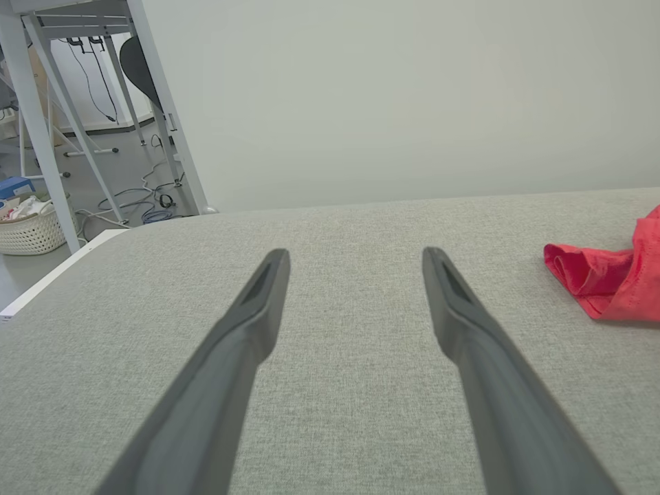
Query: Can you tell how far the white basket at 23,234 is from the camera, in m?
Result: 1.157 m
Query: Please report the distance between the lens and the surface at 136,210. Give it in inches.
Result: 57.6 in
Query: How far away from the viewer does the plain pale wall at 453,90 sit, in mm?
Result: 565 mm
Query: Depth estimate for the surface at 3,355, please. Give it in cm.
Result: 29.9 cm
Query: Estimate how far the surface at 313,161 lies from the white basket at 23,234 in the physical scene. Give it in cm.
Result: 114.2 cm
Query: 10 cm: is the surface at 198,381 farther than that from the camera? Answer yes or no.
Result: no
